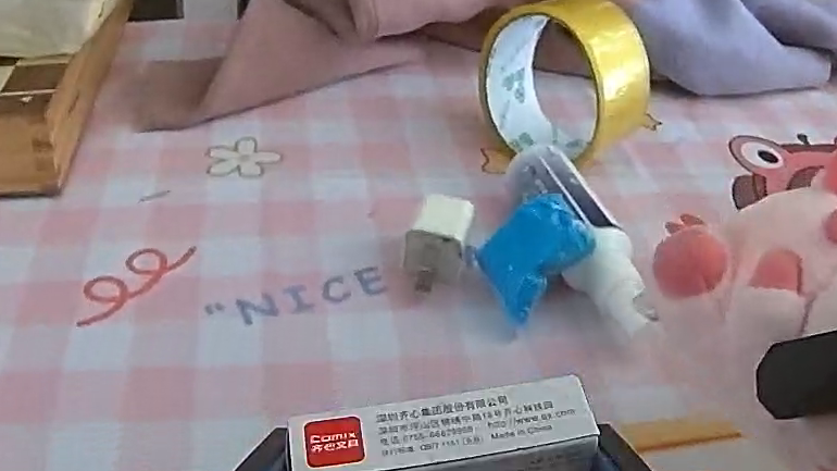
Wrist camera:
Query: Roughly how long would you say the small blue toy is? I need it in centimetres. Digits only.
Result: 4.7
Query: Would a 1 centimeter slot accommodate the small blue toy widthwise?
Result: No.
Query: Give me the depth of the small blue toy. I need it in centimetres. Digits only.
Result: 32.7
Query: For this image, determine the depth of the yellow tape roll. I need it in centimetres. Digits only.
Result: 40.4
